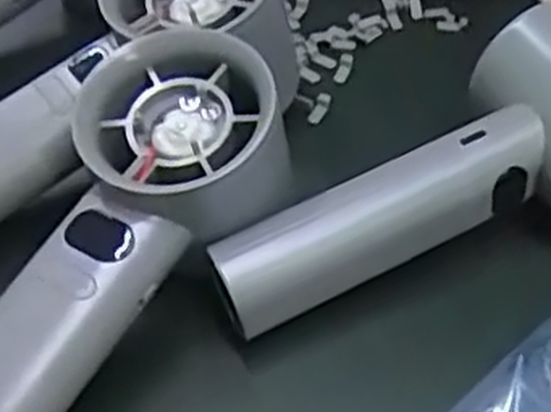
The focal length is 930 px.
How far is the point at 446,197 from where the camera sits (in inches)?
10.87

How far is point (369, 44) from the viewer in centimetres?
37.1

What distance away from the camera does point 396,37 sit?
372mm

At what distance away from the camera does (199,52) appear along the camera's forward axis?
0.28 meters

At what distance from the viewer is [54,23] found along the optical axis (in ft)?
1.22

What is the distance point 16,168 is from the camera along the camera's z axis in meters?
0.30

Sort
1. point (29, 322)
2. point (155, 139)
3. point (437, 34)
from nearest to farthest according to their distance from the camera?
point (29, 322) → point (155, 139) → point (437, 34)

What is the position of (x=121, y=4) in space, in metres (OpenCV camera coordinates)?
(-0.050, -0.066, 0.310)

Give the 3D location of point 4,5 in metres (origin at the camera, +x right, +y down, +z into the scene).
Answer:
(-0.098, -0.073, 0.348)

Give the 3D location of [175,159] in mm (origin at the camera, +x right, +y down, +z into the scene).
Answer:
(-28, -13, 268)

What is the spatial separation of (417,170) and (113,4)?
11.3cm

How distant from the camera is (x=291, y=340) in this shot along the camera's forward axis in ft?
0.92

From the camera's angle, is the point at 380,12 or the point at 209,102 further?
the point at 380,12

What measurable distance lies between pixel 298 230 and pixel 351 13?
0.457 ft

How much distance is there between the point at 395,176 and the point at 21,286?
110mm

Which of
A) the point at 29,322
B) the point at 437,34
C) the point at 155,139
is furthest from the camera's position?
the point at 437,34

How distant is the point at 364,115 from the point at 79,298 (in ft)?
0.45

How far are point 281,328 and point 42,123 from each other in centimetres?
10.0

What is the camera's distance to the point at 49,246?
263 millimetres

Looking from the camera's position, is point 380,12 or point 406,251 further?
point 380,12

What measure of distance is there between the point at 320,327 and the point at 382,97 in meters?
0.10

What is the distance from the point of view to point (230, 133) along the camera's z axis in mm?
265
